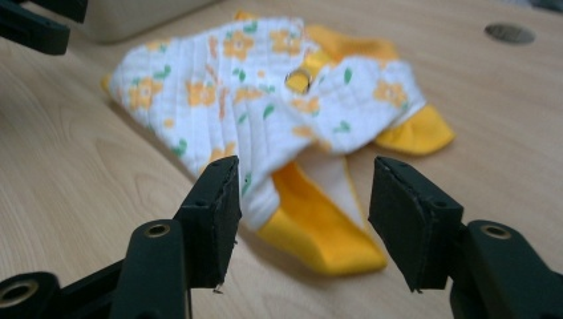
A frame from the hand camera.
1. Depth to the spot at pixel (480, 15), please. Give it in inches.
About 13.8 inches.
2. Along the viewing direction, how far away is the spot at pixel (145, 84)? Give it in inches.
About 8.7 inches.
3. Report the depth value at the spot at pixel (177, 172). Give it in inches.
About 8.1 inches.
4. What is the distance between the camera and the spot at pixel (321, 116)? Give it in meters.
About 0.222 meters.
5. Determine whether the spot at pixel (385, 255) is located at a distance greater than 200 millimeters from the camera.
No.
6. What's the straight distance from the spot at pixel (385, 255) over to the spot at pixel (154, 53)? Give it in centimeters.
About 22.4 centimeters.
